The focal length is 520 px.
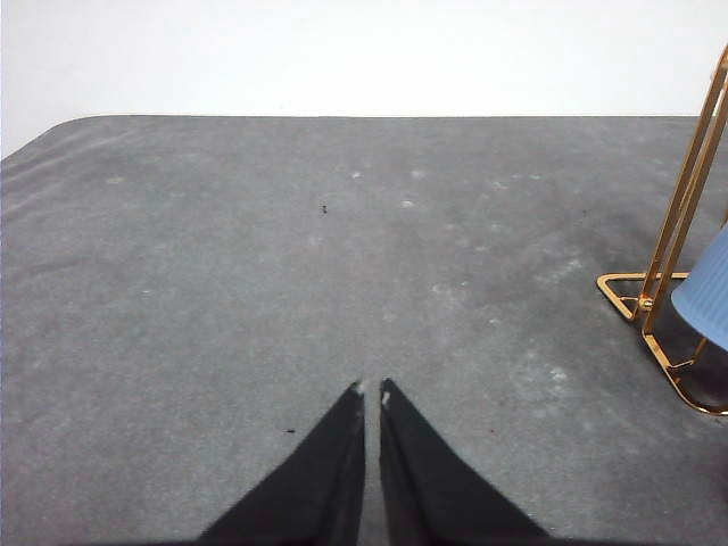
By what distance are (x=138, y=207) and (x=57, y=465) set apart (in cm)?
28.1

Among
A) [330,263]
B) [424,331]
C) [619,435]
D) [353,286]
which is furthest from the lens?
[330,263]

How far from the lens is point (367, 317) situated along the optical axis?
1.120 ft

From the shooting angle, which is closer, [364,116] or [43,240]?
[43,240]

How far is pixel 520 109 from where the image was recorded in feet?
2.331

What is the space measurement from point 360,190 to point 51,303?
0.911ft

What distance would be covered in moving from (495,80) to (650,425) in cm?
53.8

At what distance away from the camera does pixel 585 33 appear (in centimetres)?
66.0

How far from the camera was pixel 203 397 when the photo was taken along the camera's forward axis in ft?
0.926

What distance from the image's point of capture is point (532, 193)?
0.507 meters

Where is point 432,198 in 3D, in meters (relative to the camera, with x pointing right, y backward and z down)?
(0.058, -0.495, -0.072)

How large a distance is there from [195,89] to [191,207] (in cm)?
28.9

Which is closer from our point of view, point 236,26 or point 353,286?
point 353,286

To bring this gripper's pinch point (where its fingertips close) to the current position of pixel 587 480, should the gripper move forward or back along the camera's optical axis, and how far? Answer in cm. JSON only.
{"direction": "forward", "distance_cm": 11.8}

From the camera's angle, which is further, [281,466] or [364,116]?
[364,116]

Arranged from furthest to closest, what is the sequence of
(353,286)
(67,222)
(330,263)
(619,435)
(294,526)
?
1. (67,222)
2. (330,263)
3. (353,286)
4. (619,435)
5. (294,526)

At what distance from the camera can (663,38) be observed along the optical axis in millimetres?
664

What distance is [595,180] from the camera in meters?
0.536

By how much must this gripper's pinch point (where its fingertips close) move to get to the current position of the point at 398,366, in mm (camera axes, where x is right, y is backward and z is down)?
(14, -180, 25)

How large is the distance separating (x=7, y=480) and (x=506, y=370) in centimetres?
25.8

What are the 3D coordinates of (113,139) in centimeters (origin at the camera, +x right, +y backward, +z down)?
(-31.2, -62.6, -16.2)

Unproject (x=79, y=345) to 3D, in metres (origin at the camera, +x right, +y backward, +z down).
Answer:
(-0.179, -0.318, 0.044)

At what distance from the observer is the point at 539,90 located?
27.46 inches

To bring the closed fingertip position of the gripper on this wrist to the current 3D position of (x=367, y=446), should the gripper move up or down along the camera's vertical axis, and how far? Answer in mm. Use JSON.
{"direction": "down", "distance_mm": 56}

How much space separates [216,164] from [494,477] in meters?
0.448

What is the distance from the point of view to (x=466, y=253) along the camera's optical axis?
41.2 cm

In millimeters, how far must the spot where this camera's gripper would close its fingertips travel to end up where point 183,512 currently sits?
152
